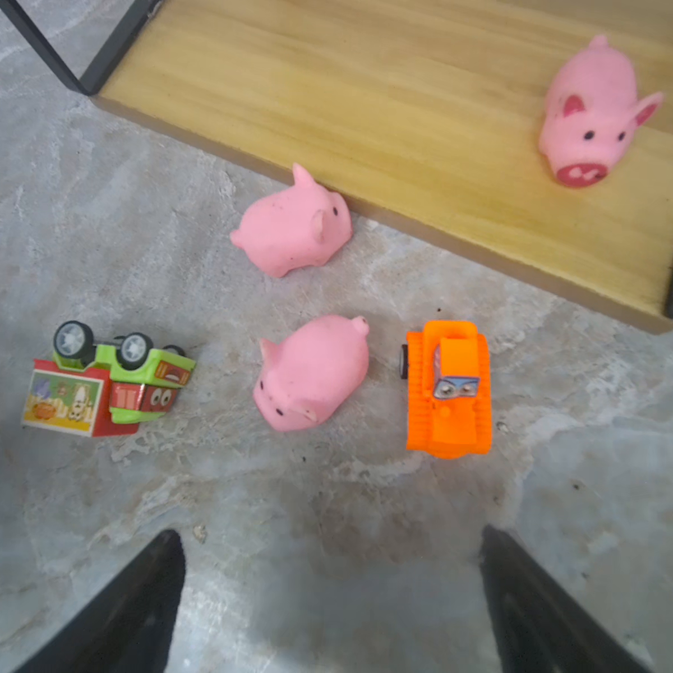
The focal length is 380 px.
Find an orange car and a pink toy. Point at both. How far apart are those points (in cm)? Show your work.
Orange car: at (445, 354), depth ≈ 12.0 cm
Pink toy: at (594, 110), depth ≈ 13.3 cm
Offset in the image plane ≈ 9.9 cm
Depth offset = 13.3 − 12.0 = 1.3 cm
Distance = √(offset in the image plane² + depth offset²) = √(9.9² + 1.3²) = 10.0 cm
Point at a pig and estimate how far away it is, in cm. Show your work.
Pixel: (295, 227)
Opposite edges: (256, 266), (330, 191)
Apparent span = √((330 − 256)² + (266 − 191)²) = 105 px
Real span ≈ 4.0 cm
Distance from the camera = focal length × real span ÷ apparent span = 380 × 4.0 ÷ 105 = 14.5 cm
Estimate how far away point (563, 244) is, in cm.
15.0
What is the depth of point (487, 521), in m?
0.136
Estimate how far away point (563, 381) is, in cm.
14.7
